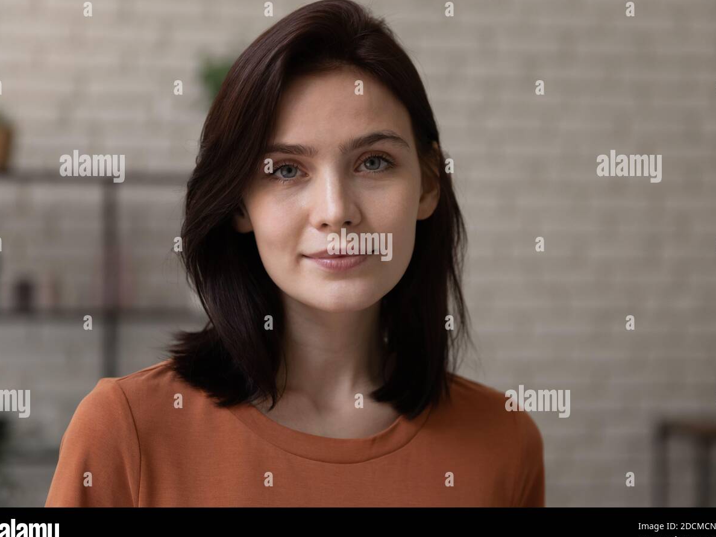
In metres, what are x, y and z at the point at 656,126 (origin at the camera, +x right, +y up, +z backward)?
(1.28, 0.61, -3.49)

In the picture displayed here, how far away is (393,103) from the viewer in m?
1.17

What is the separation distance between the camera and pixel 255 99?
1.10m

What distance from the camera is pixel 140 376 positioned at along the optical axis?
118 cm

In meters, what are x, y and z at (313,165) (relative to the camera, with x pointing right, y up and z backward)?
(-0.06, 0.14, -1.11)

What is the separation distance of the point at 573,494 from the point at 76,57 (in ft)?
8.92

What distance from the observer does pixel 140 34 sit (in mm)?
3287

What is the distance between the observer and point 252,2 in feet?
10.9

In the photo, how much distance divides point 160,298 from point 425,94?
230cm

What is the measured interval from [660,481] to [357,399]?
8.54ft

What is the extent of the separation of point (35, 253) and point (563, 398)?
7.37ft

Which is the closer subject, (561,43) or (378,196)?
(378,196)

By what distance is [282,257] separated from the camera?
1131mm

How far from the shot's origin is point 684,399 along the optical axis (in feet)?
11.4

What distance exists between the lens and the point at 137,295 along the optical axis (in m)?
3.27

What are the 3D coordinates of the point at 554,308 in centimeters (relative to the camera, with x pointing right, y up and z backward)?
(84, -17, -345)

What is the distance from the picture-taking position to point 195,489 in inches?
44.6

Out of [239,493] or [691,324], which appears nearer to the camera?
[239,493]

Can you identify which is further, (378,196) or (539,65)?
(539,65)

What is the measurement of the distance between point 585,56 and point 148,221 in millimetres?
1968

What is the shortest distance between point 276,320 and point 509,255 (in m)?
2.29
